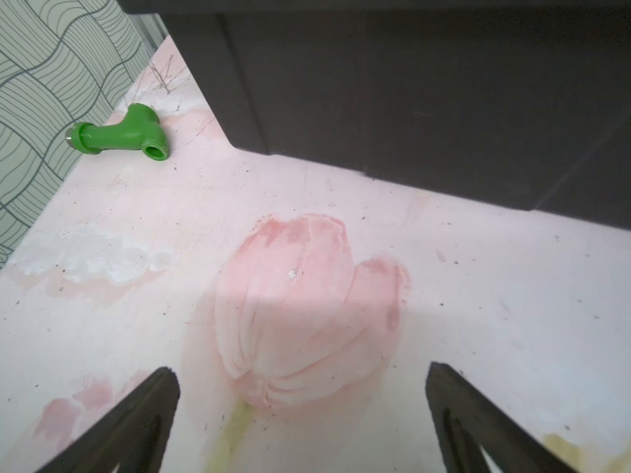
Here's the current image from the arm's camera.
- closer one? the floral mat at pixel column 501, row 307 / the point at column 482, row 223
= floral mat at pixel column 501, row 307
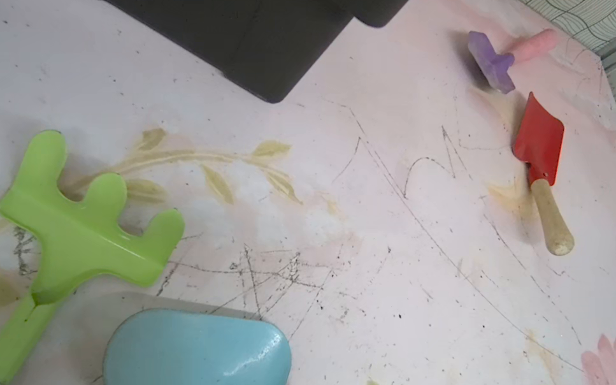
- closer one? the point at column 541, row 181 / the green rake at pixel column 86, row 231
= green rake at pixel column 86, row 231
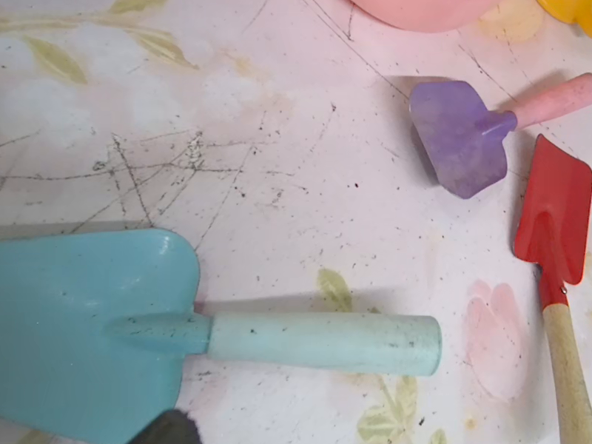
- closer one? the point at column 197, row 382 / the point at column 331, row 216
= point at column 197, row 382
